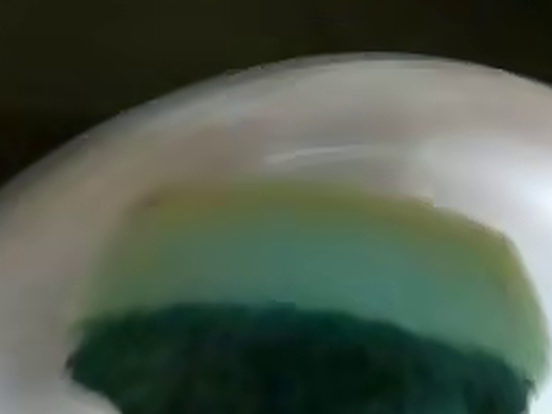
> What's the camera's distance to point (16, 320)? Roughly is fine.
About 11 centimeters from the camera.
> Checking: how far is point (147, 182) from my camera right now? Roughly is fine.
About 12 centimeters.
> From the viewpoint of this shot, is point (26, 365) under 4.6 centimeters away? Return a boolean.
False
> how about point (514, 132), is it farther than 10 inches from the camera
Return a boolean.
False
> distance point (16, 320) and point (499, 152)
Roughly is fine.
9 centimeters
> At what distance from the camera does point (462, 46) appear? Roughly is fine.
About 13 centimeters from the camera.
